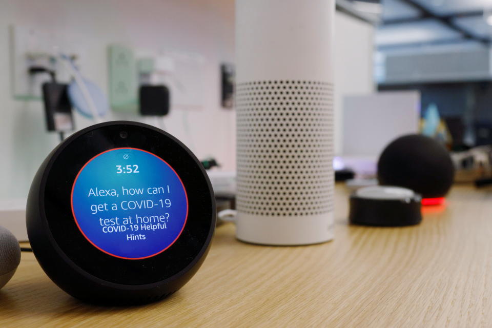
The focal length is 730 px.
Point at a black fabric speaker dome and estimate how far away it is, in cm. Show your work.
Location: (416, 166)
Edges: (380, 157), (453, 175)
Span in the image = √((453 - 380)² + (175 - 157)²) = 75 px
Physical span ≈ 9.8 cm
Distance from the camera = focal length × physical span / span in the image = 730 × 9.8 / 75 = 95.4 cm
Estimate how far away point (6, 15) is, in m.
0.82
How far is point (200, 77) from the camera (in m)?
1.11
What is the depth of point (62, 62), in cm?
87.9
